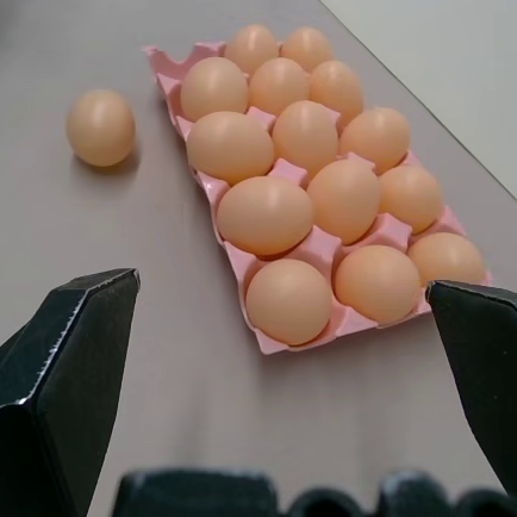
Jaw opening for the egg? ~3.8 centimeters
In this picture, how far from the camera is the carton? ~20.5 centimeters
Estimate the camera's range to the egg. ~26.0 centimeters
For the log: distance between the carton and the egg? ~14.6 centimeters
